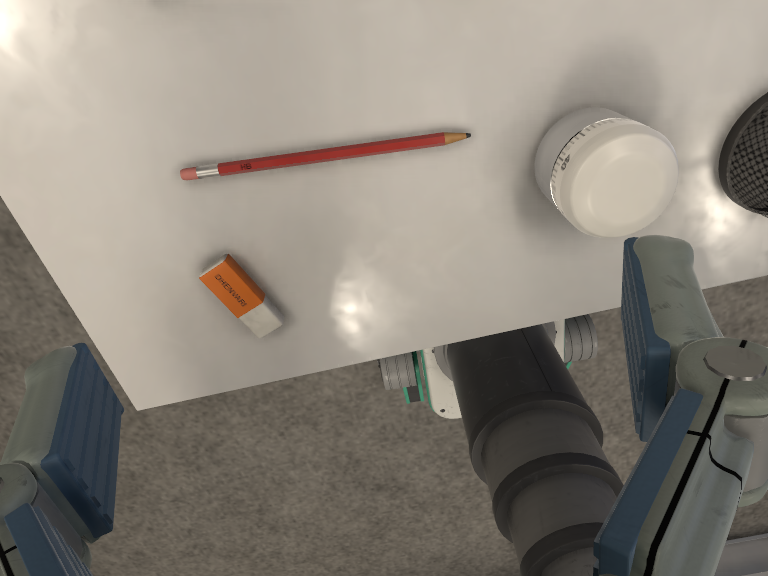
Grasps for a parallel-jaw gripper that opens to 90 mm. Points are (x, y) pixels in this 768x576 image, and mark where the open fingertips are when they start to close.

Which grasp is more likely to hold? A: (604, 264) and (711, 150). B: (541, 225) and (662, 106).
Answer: B

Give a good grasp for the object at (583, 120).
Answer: [[551, 229], [655, 105]]

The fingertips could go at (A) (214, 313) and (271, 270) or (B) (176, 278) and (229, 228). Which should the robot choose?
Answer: A

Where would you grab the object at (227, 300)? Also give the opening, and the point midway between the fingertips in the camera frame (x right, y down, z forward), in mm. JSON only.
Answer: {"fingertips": [[219, 310], [270, 277]], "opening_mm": 46, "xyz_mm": [-96, 4, 354]}

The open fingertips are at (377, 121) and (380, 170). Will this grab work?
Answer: Yes

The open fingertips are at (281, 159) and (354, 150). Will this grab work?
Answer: No

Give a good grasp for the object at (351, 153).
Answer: [[326, 132], [328, 172]]

